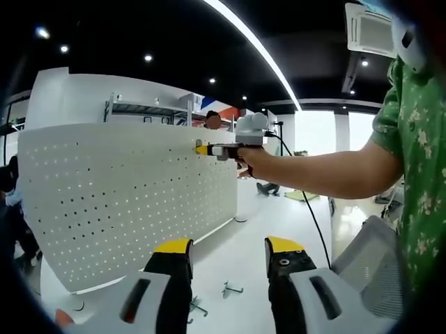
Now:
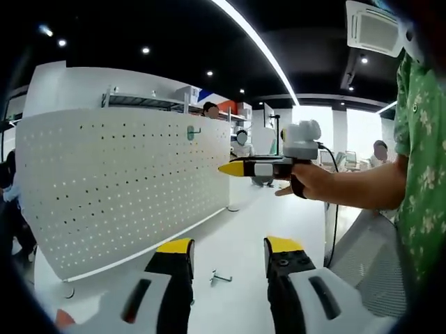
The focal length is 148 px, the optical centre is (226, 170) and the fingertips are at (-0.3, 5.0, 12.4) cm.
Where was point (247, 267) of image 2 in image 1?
[255, 278]
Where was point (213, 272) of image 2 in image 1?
[225, 284]
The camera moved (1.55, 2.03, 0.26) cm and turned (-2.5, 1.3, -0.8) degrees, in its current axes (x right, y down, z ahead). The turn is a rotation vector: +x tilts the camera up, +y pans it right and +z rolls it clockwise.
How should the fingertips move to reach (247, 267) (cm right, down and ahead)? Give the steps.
Match in image 1: (255, 278)
Lens distortion: too large to triangulate
Depth ≈ 29.8 cm
Right of the camera ≈ 4.9 cm
Down from the camera ≈ 23.4 cm
Offset = (right, down, depth) − fingertips = (4.9, 23.4, 29.8) − (-0.3, 5.0, 12.4) = (5.2, 18.4, 17.4) cm
If I closed now, would that point be between the fingertips? no
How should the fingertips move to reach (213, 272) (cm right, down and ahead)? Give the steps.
Match in image 1: (225, 284)
Lens distortion: too large to triangulate
Depth ≈ 27.2 cm
Right of the camera ≈ -2.9 cm
Down from the camera ≈ 22.9 cm
Offset = (right, down, depth) − fingertips = (-2.9, 22.9, 27.2) − (-0.3, 5.0, 12.4) = (-2.6, 17.9, 14.8) cm
If I closed now, would that point be between the fingertips? no
